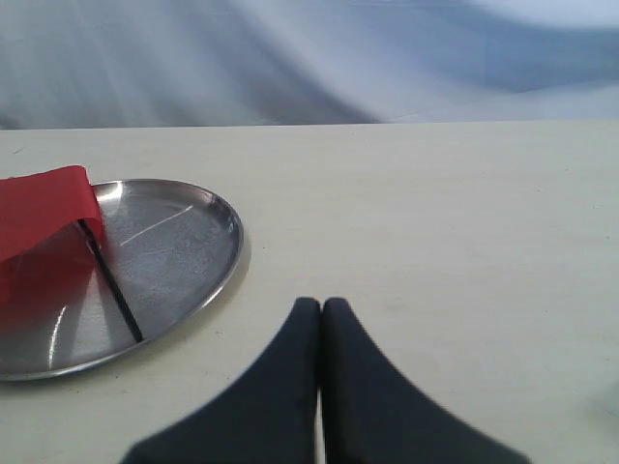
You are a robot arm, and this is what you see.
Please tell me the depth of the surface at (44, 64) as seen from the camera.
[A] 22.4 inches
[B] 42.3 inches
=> [B] 42.3 inches
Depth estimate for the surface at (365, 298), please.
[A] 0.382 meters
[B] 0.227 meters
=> [A] 0.382 meters
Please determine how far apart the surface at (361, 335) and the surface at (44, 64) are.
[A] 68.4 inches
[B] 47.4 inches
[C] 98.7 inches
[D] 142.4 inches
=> [B] 47.4 inches
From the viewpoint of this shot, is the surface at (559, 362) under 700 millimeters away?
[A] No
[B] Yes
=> [B] Yes
